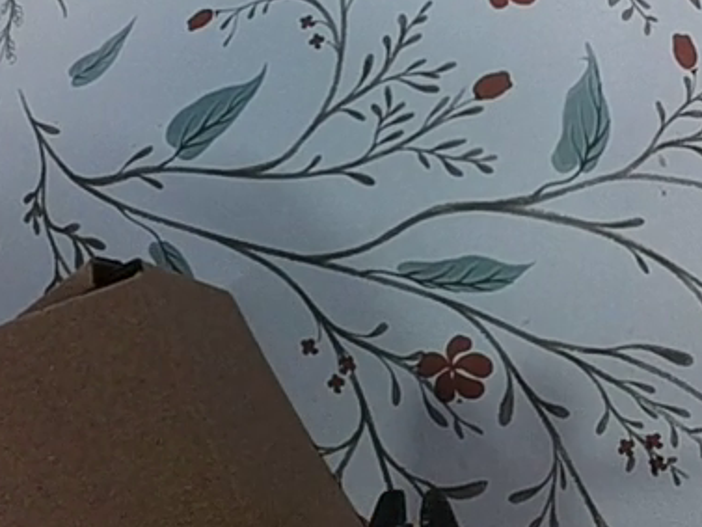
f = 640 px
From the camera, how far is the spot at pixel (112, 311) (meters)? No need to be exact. 0.11 meters.
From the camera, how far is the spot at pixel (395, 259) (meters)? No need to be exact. 0.14 meters.
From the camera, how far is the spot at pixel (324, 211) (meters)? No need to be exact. 0.15 meters.
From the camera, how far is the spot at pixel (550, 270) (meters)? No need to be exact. 0.14 meters.
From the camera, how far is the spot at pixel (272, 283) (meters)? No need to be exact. 0.15 meters.
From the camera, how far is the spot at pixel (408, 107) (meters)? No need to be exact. 0.15 meters.
